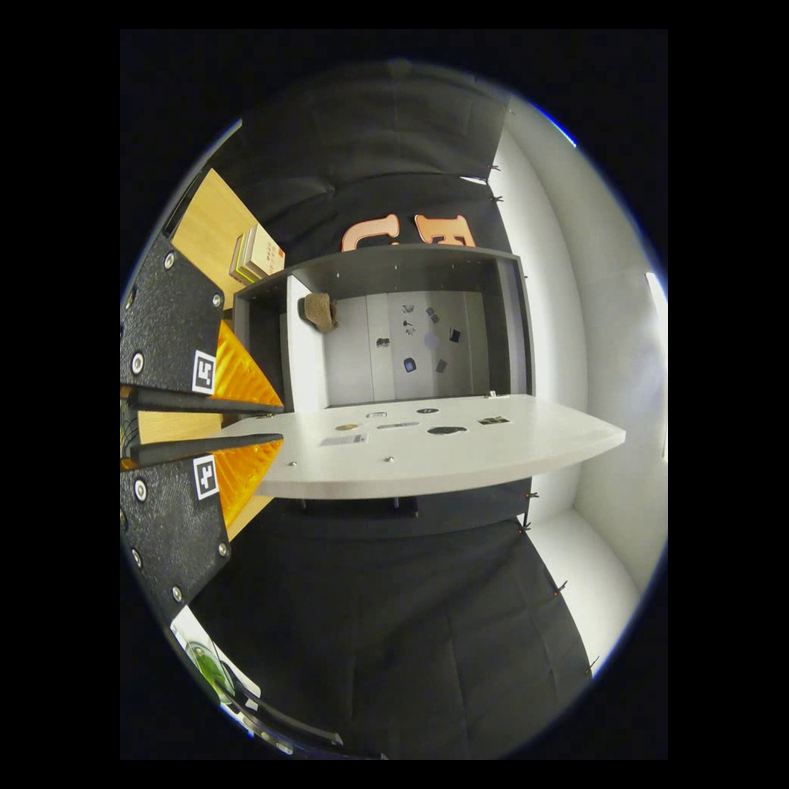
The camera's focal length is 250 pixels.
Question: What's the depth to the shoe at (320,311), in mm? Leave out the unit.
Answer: 526

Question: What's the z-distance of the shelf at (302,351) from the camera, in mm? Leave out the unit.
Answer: 541

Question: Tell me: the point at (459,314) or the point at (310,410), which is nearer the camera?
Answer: point at (310,410)

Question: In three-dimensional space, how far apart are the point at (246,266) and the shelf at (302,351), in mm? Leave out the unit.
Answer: 394

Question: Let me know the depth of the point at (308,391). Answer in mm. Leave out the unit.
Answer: 566

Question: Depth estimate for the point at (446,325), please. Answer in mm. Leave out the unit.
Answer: 778

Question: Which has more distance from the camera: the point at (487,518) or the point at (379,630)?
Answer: point at (487,518)

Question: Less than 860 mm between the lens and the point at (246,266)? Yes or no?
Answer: yes

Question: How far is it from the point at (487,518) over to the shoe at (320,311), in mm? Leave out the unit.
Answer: 1134

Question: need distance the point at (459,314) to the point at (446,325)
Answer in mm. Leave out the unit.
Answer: 66

